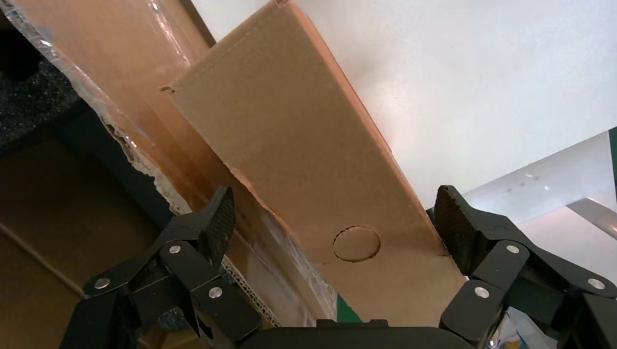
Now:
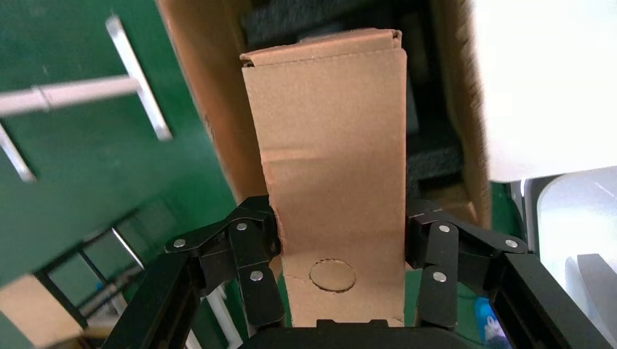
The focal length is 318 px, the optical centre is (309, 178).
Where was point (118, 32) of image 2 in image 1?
out of view
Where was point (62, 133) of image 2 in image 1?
out of view
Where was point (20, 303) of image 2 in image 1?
out of view
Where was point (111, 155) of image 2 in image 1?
out of view
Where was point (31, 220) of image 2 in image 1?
out of view
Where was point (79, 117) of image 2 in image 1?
out of view
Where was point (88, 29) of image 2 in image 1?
out of view
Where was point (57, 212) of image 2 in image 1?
out of view
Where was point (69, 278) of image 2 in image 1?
out of view
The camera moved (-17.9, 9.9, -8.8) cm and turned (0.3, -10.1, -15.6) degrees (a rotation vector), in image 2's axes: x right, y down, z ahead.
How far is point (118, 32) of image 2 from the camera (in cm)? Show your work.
Match in image 1: out of view, so can't triangulate
Depth by eye ~ 105.5 cm
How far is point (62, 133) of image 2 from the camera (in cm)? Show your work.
Match in image 1: out of view, so can't triangulate
Depth by eye ~ 127.2 cm
